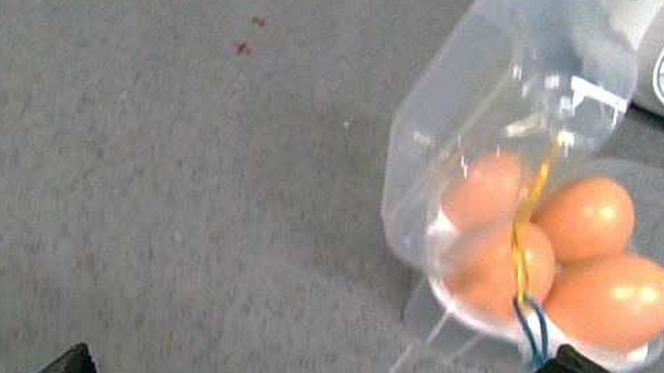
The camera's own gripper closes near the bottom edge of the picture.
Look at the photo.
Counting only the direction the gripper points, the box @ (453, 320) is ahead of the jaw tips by 0.10m.
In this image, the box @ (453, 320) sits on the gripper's right.
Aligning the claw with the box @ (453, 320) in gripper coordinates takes 0.07m to the right and 0.06m down.
